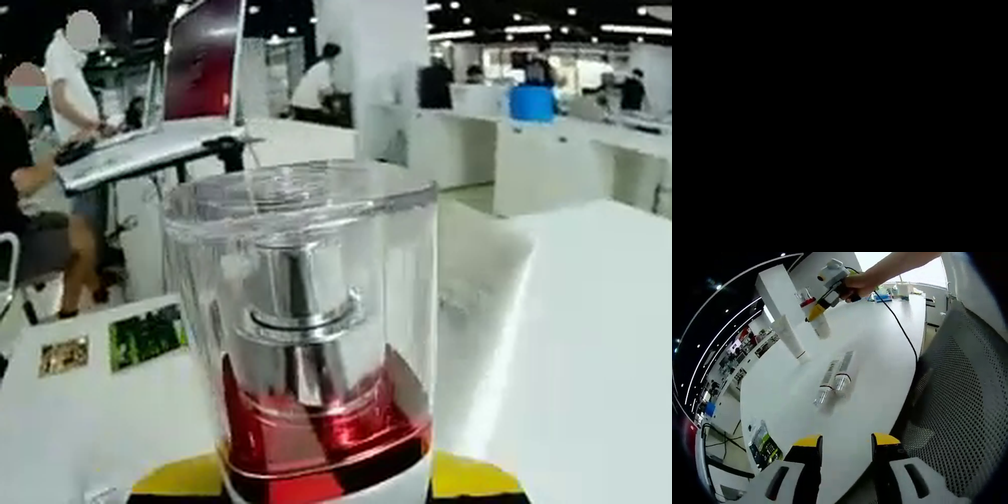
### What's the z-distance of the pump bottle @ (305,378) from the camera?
2.5 inches

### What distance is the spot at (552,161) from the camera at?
95.8 inches

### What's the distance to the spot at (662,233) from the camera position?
25.6 inches

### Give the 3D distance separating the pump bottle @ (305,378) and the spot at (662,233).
34.4 inches

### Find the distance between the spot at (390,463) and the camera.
2.7 inches

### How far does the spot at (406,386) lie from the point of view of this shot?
2.8 inches

